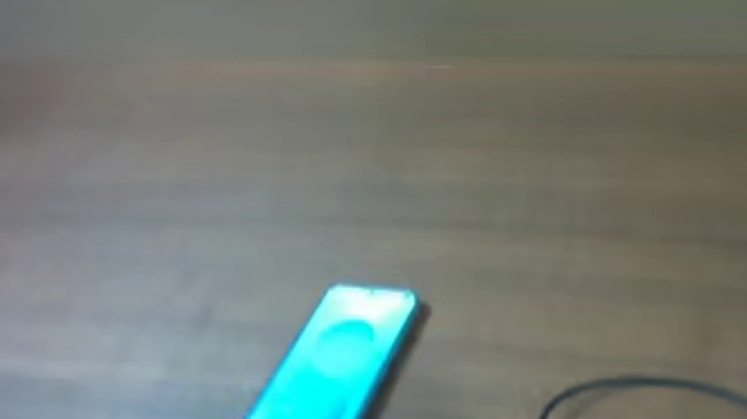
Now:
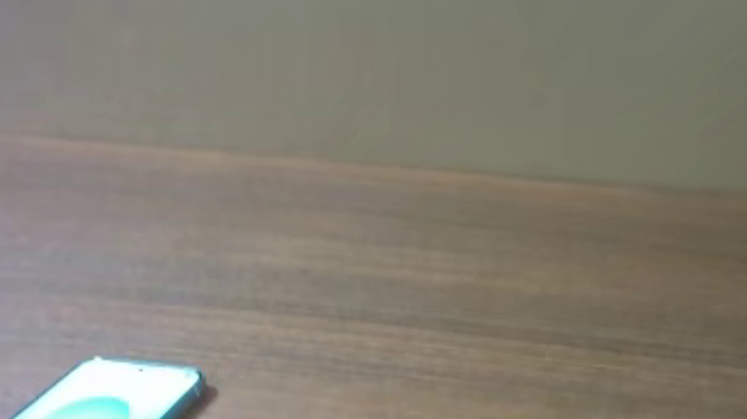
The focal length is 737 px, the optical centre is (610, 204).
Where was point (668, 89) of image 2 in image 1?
out of view
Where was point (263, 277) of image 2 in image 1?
[443, 194]
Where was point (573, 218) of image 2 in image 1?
[701, 104]
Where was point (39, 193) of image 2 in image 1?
[248, 124]
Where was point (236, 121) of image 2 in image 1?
[386, 32]
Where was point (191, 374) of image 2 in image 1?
[408, 296]
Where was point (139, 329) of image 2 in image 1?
[361, 254]
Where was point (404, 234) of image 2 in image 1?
[551, 138]
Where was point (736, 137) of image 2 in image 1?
out of view
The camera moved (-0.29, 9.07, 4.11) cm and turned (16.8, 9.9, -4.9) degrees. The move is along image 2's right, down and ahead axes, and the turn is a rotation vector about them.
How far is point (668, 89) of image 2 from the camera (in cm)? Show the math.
In image 1: out of view, so can't triangulate
Estimated depth ≈ 60.9 cm
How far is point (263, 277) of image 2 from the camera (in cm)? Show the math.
In image 1: (443, 194)
Lens distortion: small
Without the rotation = (443, 194) rotated by (-16.8, -9.9, 4.9) degrees = (284, 400)
Parallax in y = 400 - 277 = 123 px
Pixels from centre = 400 - 204 = 196 px
Depth = (focal length × move down - pixels from centre × move ahead) / parallax = (737 × 9.07 - 196 × 4.11) / 123 = (6684.59 - 805.56) / 123 = 5879.03 / 123 = 47.8 cm
